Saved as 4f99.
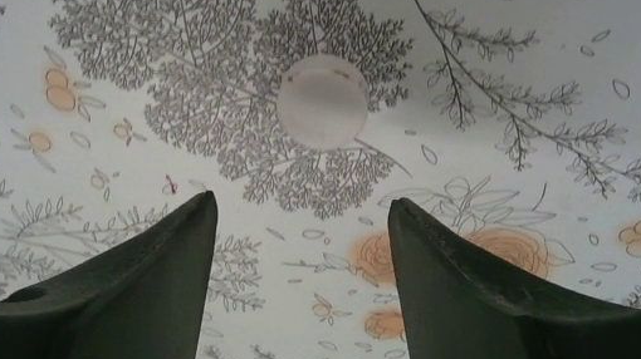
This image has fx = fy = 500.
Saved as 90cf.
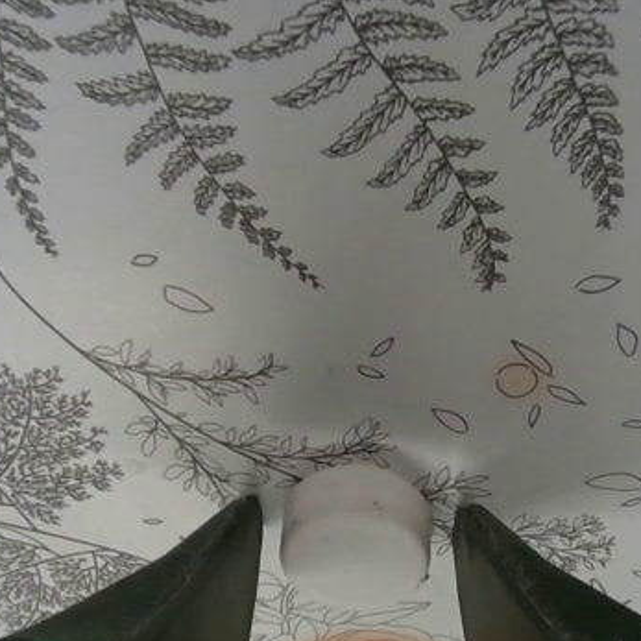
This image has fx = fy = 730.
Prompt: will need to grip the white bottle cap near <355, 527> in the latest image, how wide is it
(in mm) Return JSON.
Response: {"estimate_mm": 29}

